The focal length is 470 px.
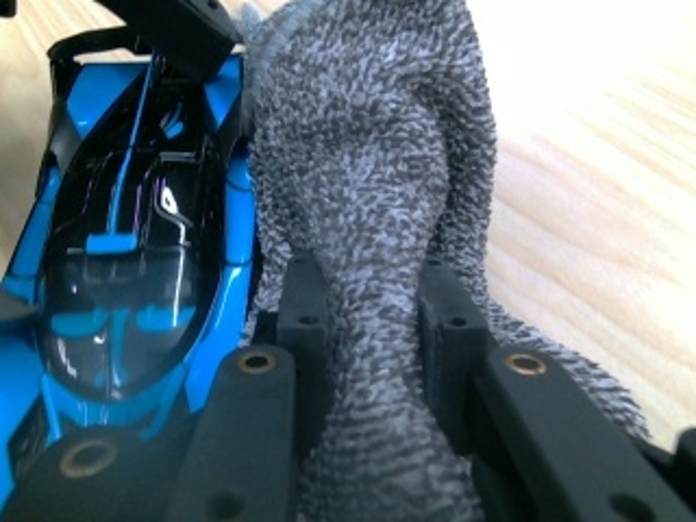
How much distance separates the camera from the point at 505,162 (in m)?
0.162

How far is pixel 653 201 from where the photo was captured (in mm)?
154

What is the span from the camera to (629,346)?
0.128 metres

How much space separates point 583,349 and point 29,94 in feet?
0.710

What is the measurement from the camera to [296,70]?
82mm

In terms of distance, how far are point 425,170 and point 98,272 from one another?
75 mm

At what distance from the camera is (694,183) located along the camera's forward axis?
6.20 inches

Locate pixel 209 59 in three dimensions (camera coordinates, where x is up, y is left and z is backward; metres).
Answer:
(0.059, 0.040, -0.136)

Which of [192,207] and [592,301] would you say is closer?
[192,207]

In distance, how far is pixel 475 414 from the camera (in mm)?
68

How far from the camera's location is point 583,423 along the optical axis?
0.057 meters

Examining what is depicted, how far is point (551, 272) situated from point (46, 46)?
0.221 meters

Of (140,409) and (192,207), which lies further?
(192,207)

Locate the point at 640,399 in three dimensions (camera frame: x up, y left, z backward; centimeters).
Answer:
(-3.4, -7.3, -12.1)

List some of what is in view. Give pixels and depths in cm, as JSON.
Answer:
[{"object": "grey fuzzy cloth", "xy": [375, 164], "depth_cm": 7.9}]

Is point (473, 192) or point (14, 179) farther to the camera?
point (14, 179)

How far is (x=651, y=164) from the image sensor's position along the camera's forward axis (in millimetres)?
162
